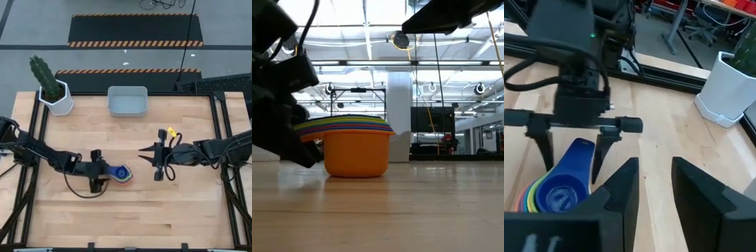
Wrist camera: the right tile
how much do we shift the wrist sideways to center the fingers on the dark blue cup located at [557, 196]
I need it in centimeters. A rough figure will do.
left: 9
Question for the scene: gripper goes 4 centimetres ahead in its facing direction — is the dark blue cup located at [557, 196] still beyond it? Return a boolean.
true
